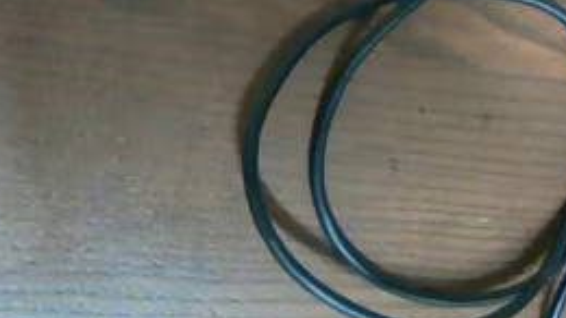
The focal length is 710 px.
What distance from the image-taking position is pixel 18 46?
202mm

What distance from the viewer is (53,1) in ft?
0.672

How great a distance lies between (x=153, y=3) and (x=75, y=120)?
0.040 meters

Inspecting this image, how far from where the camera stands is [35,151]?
0.203 metres

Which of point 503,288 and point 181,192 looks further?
point 503,288

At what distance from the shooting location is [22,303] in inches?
7.95

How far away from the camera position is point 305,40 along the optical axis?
0.220 m

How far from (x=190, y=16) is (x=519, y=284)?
0.141 meters

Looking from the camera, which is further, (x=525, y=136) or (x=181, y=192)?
(x=525, y=136)

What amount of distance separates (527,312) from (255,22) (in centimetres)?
13.7

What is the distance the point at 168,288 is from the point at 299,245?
41 millimetres

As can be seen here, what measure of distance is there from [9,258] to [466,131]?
0.473 feet

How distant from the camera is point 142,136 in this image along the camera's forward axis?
0.689 ft

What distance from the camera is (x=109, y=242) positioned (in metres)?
0.208

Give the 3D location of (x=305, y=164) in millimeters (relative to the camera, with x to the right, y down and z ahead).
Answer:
(8, 2, 222)

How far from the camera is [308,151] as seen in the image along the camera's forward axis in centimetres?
22.2

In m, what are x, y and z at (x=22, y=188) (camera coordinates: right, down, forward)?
(-0.069, 0.008, 0.202)

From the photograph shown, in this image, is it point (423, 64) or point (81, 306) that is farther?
point (423, 64)

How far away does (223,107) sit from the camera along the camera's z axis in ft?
0.708

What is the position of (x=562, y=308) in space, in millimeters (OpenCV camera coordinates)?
(100, 54, 241)

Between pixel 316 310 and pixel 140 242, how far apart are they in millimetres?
58
